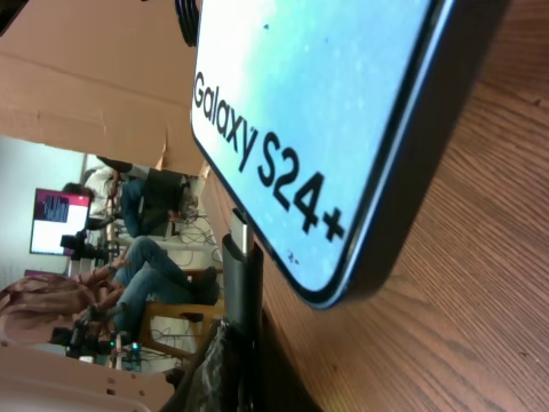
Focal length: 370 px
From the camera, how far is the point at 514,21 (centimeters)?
~27.8 cm

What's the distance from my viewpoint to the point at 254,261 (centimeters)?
~8.5 cm

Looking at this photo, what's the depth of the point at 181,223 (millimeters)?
~3463 mm

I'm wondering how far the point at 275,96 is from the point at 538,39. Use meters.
~0.287 m

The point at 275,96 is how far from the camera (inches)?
~2.4 in

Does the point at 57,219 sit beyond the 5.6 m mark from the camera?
No

